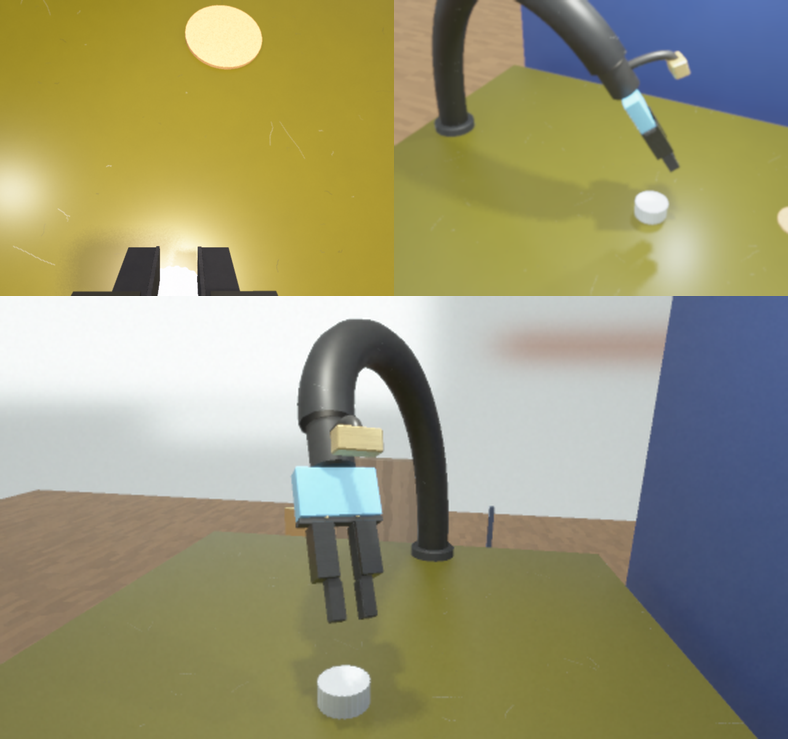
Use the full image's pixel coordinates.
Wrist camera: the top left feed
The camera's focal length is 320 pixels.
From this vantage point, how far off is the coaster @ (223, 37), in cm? It's roughly 35.1 centimetres from the lens.
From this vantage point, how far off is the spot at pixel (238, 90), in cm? It's roughly 33.1 centimetres from the lens.
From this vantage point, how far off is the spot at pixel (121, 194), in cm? It's roughly 27.9 centimetres from the lens.
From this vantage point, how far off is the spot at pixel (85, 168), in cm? It's roughly 28.5 centimetres from the lens.
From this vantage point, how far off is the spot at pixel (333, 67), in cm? It's roughly 35.5 centimetres from the lens.
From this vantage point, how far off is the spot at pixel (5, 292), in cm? It's roughly 24.3 centimetres from the lens.
